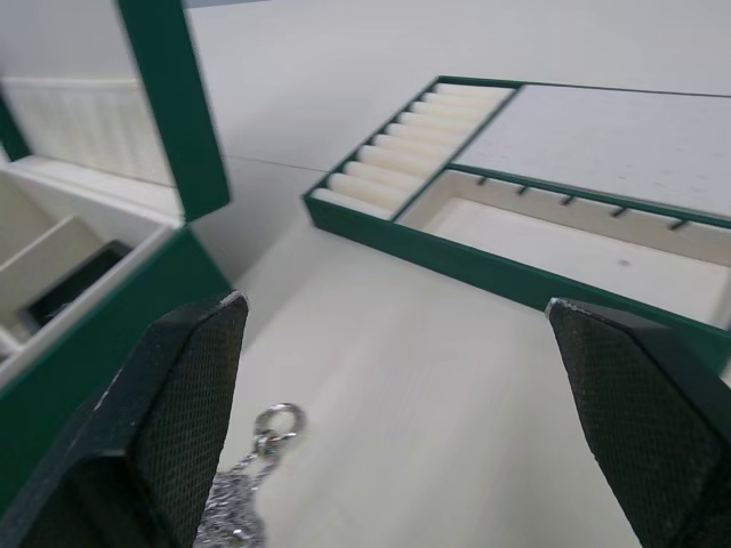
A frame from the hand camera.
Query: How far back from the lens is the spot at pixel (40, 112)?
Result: 31.4 cm
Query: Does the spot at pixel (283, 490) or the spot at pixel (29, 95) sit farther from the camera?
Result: The spot at pixel (29, 95)
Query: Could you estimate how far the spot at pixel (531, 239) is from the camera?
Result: 22.2 cm
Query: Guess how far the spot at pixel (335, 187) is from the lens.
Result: 27.1 cm
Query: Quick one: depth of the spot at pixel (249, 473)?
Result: 16.9 cm
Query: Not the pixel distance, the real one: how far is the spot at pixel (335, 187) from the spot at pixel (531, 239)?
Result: 11.8 cm
